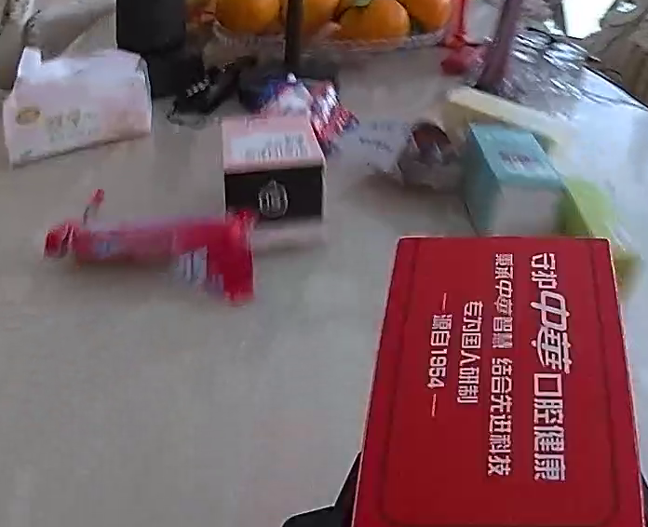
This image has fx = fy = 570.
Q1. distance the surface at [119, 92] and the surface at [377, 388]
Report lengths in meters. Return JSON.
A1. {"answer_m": 0.443}

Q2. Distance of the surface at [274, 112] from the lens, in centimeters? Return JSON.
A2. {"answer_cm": 43.1}

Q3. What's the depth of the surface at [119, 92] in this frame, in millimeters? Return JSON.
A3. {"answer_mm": 462}

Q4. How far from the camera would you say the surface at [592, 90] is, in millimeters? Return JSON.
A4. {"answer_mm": 624}

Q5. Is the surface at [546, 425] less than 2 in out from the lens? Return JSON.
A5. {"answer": false}

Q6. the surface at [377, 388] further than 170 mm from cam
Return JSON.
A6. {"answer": false}

